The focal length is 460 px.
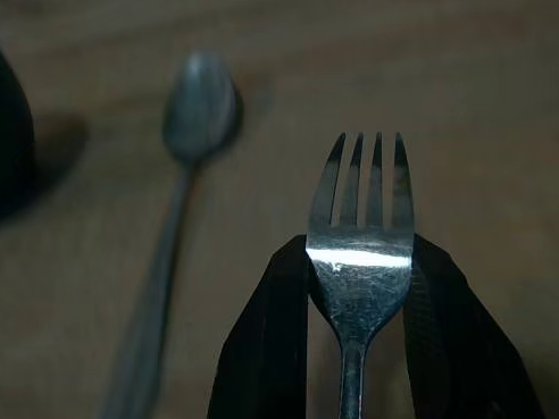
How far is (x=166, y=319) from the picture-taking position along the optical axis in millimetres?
170

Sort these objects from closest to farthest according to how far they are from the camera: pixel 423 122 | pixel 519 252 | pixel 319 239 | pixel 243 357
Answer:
pixel 243 357 < pixel 319 239 < pixel 519 252 < pixel 423 122

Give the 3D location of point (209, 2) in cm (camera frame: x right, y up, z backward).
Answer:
(-5.6, 16.6, -36.2)

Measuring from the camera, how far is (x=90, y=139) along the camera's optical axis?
270 mm

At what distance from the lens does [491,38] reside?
23.7 cm

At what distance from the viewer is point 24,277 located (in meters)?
0.21

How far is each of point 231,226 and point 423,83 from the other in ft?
0.40

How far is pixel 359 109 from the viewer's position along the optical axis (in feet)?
0.74

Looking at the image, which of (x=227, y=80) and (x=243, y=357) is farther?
(x=227, y=80)

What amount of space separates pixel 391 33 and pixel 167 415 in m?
0.23

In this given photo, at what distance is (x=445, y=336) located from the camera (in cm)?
7.1

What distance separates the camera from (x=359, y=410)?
8.4cm

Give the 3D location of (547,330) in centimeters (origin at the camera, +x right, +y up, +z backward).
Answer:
(7.8, -3.6, -13.1)

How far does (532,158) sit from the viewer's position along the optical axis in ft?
0.57

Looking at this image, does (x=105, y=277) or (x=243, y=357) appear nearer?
(x=243, y=357)

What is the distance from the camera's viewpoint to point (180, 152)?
0.23 meters

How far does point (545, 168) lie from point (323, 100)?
0.369ft

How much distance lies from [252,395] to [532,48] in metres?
0.23

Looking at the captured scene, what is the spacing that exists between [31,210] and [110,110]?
7.8cm

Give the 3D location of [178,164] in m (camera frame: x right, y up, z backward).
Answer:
(-0.051, 0.023, -0.234)

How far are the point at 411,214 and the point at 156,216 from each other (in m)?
0.14

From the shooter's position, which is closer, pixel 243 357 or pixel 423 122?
pixel 243 357

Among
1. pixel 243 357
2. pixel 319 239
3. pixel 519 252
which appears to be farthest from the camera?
pixel 519 252
